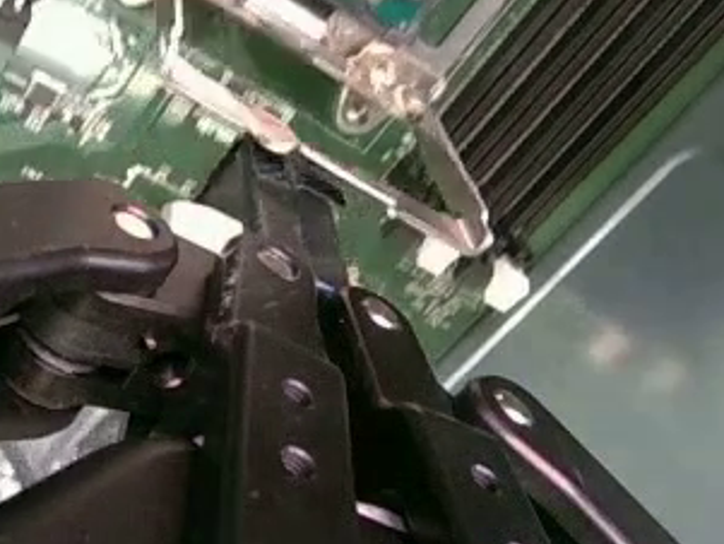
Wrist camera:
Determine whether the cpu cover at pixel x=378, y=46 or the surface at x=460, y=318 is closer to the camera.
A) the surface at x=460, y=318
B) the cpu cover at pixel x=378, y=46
B
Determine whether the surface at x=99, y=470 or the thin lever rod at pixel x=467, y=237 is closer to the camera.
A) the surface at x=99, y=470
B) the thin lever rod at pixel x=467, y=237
A
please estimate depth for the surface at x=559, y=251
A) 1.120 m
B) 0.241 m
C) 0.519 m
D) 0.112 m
B
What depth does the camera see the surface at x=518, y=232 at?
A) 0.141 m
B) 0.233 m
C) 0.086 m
B
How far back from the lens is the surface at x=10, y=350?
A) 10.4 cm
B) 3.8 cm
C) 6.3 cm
A
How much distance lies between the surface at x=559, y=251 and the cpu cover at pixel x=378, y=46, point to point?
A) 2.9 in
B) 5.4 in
A
